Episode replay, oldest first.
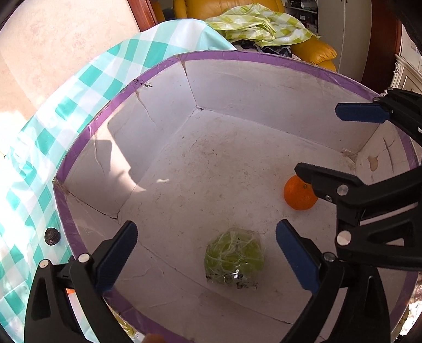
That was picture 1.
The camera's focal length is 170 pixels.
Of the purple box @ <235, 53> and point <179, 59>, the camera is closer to the purple box @ <235, 53>.
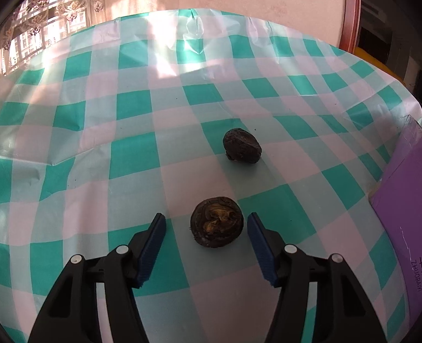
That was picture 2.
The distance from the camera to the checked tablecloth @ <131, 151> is 0.17 m.
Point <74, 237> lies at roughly 0.10 m from the camera.
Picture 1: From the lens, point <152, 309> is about 0.07 m away.
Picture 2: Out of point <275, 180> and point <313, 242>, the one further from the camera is point <275, 180>.
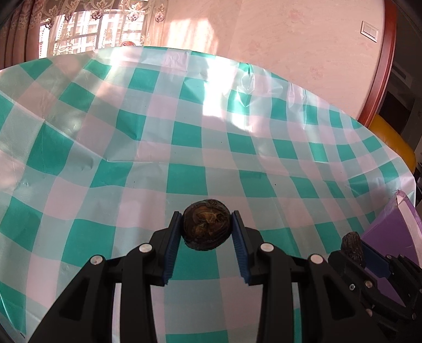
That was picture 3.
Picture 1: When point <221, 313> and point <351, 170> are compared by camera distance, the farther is point <351, 170>.
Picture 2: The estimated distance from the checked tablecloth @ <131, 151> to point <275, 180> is 0.16 m.
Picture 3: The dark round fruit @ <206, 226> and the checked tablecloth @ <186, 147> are 0.21 m apart.
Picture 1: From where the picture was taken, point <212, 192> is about 0.21 m away.
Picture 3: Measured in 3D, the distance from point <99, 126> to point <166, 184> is 0.14 m.
